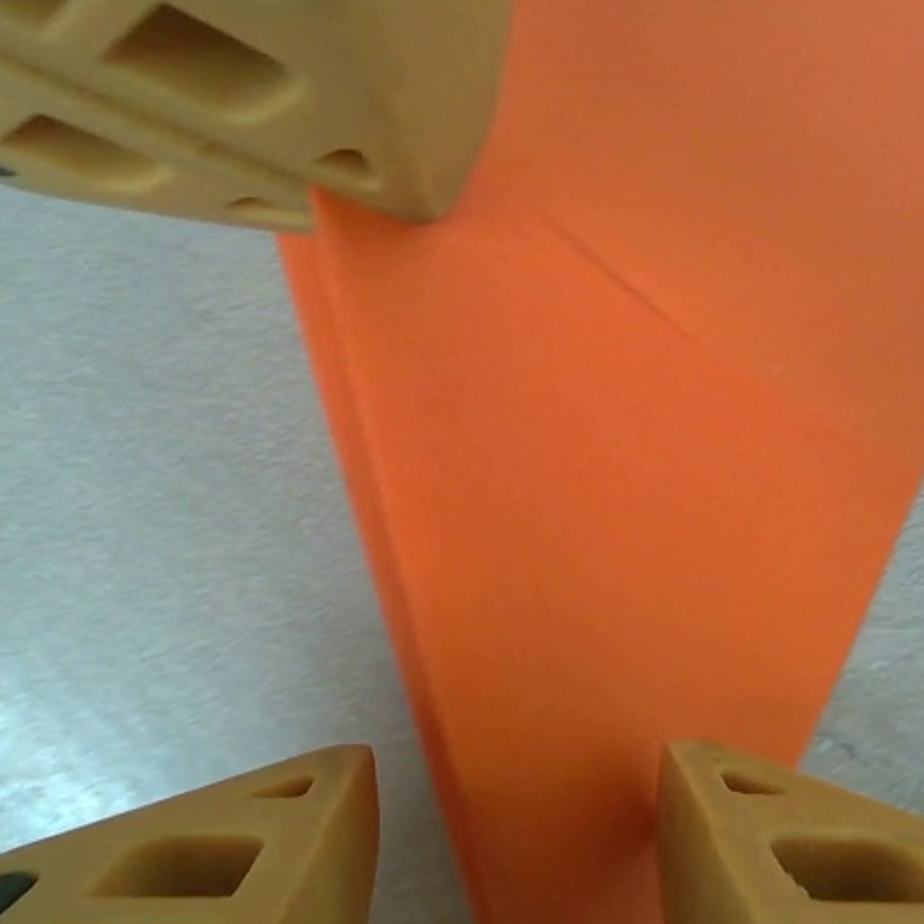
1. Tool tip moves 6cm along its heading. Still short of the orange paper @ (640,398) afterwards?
no
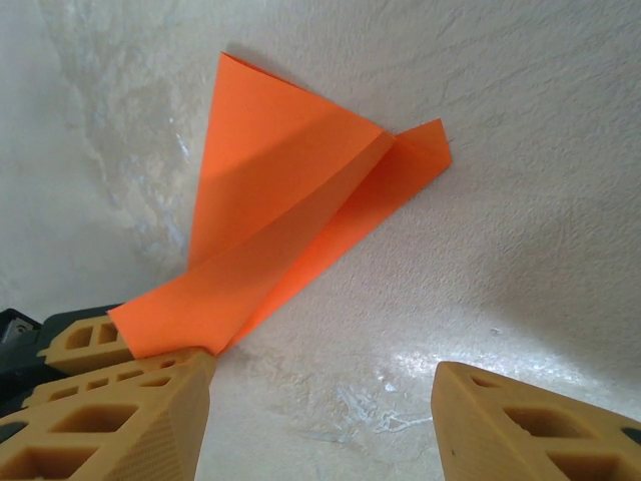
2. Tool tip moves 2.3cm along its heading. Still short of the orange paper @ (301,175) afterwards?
yes
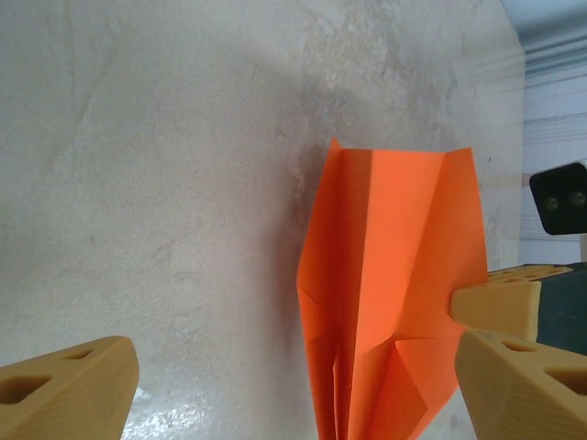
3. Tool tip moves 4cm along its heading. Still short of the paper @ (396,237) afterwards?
yes
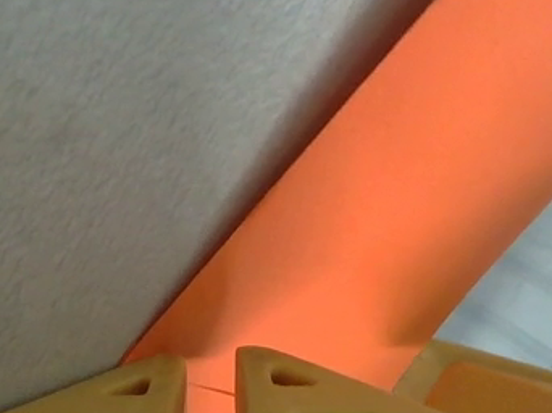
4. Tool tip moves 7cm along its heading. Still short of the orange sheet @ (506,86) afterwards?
no
